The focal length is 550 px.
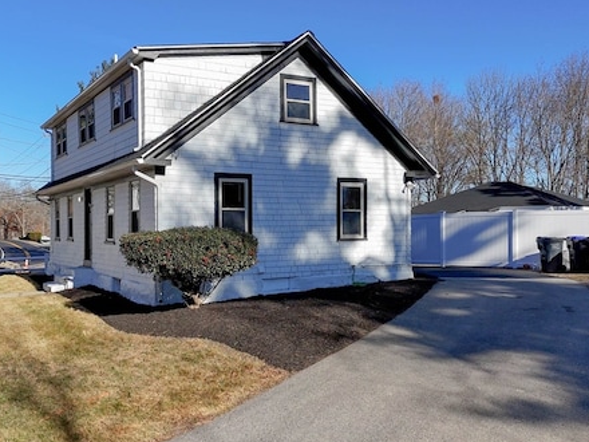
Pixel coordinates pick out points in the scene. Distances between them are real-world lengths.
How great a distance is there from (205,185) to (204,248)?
2.77 metres

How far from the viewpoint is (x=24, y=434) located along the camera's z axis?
4961 mm

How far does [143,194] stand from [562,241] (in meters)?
12.8

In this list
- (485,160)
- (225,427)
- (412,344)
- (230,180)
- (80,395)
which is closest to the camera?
(225,427)

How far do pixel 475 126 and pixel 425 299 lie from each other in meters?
29.2

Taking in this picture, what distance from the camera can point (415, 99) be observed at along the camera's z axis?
39.4 metres

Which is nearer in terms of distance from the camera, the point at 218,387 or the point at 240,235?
the point at 218,387

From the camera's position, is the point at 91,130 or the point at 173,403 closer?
the point at 173,403

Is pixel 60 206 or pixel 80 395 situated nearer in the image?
pixel 80 395

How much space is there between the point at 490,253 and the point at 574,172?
18320mm

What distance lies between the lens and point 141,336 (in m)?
8.34

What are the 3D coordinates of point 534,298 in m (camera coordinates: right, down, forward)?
(5.03, 1.61, 11.45)

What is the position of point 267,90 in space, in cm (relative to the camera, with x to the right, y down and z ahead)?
(-65, -308, 1293)

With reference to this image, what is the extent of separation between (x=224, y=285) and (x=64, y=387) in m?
5.69

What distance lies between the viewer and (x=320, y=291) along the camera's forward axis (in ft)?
41.5

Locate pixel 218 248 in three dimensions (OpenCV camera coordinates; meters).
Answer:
(-1.34, 0.49, 9.62)

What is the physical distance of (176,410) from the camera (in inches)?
217

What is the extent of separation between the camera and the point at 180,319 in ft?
30.1

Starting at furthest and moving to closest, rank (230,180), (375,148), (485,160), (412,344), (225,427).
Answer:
(485,160)
(375,148)
(230,180)
(412,344)
(225,427)

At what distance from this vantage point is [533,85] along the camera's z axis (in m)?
35.4

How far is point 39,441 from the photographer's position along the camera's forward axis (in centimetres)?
482

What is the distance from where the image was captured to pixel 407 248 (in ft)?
49.5

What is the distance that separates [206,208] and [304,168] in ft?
9.09
